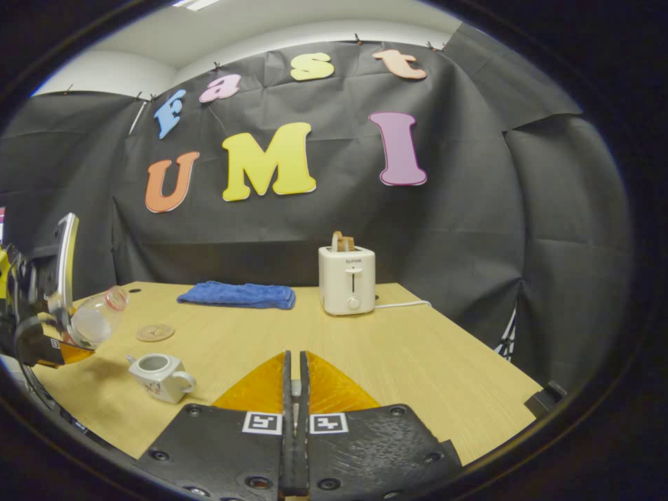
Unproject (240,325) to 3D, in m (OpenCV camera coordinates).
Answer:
(-0.207, 0.194, 0.443)

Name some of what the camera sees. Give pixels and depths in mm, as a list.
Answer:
- coaster [154,331]: 333 mm
- blue cloth [238,295]: 601 mm
- teapot [162,376]: 149 mm
- toaster [346,279]: 499 mm
- table [408,362]: 298 mm

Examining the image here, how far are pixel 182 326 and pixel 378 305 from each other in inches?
19.38

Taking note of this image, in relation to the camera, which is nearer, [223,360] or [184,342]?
[223,360]

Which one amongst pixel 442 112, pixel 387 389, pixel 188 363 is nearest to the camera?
pixel 387 389

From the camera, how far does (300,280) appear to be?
744 mm

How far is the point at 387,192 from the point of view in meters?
0.669

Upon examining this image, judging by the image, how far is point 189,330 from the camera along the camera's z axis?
382 millimetres

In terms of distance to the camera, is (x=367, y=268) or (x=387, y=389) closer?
(x=387, y=389)

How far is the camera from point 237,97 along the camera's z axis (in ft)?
2.310

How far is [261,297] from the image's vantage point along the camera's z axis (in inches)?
23.55

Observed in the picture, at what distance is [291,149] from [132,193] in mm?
842

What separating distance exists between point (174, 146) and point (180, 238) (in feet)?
1.771

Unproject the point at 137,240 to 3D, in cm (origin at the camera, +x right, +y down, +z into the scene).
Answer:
(-92.2, -6.5, 74.4)

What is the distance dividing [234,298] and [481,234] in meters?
0.807

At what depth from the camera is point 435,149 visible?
2.039 feet

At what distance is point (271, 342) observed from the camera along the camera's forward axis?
1.230 feet

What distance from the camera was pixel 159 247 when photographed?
742 millimetres
